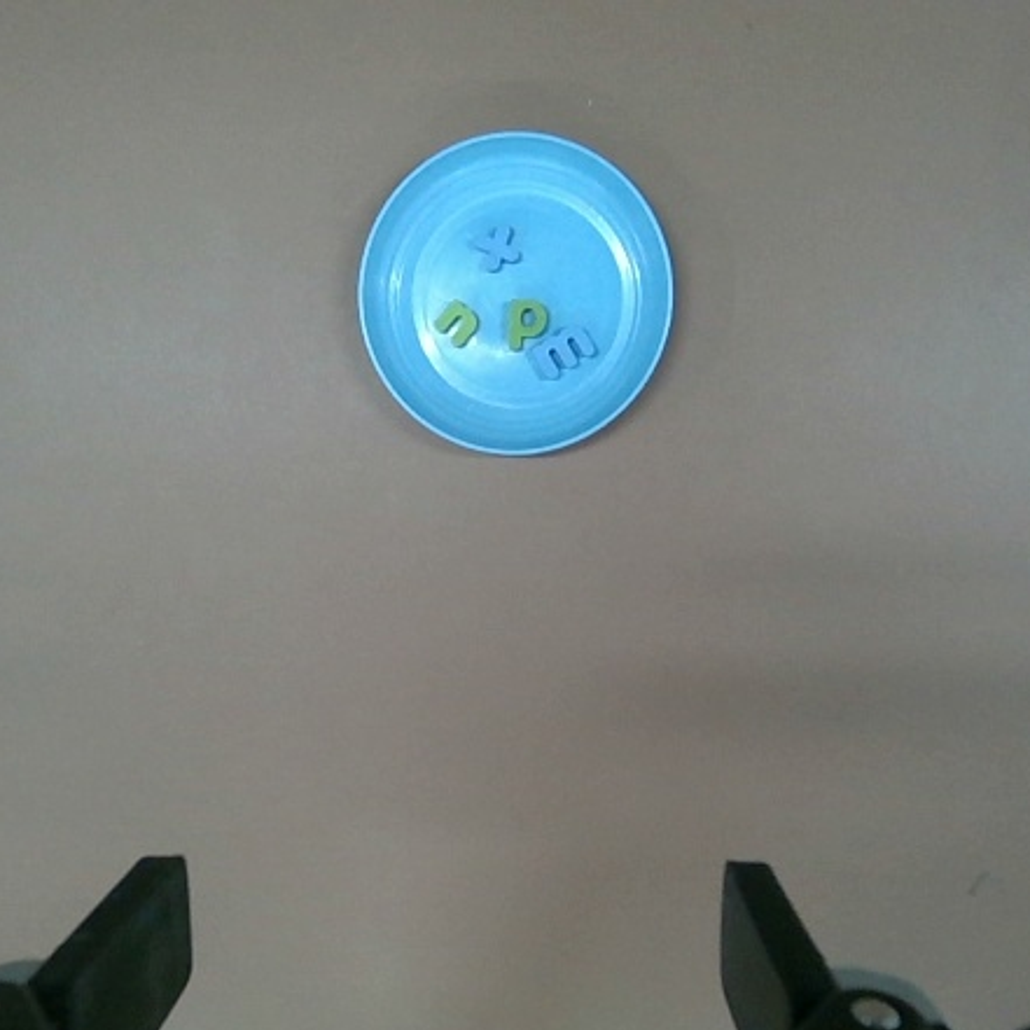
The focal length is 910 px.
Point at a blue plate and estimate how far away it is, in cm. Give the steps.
Location: (517, 258)
Opposite edges: (515, 134), (515, 454)
Size in the image = 454 − 134 = 320 px
True size ≈ 19.8 cm
Distance from the camera = focal length × true size / size in the image = 910 × 19.8 / 320 = 56.3 cm
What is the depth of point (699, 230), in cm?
58.6
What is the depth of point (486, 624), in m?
0.626
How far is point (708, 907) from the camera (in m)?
0.651
